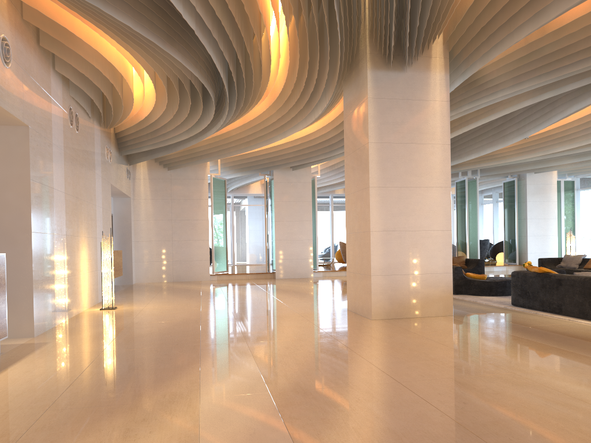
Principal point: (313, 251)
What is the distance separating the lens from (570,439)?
2.76 m

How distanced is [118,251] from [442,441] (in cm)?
1157

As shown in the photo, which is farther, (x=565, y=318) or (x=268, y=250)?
(x=268, y=250)

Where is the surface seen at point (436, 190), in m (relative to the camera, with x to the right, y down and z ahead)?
(1.78, -0.87, 7.41)

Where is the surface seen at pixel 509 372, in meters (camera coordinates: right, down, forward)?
(1.60, 0.99, 4.19)

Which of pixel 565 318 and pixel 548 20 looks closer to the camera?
pixel 548 20

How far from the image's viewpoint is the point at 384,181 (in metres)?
7.24

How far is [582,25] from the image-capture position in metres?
6.65

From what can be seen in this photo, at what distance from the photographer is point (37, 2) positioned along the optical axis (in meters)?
6.05

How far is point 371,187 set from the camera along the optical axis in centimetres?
720

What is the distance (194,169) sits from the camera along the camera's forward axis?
16289mm

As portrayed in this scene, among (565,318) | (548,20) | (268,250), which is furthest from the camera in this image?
(268,250)

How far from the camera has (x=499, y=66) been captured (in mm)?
8112

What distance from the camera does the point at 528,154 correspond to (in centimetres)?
1483

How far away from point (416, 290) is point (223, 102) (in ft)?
16.5

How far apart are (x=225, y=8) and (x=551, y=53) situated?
4.69 metres

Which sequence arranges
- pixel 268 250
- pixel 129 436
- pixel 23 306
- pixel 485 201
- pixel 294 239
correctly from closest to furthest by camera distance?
pixel 129 436, pixel 23 306, pixel 294 239, pixel 268 250, pixel 485 201

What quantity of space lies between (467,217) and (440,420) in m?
16.1

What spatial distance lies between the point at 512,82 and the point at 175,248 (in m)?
11.3

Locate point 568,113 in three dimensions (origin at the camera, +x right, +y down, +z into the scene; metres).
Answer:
(4.92, -2.66, 9.87)

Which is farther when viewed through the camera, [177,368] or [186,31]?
[186,31]

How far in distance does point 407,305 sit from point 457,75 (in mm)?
3568

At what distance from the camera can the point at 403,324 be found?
6768mm
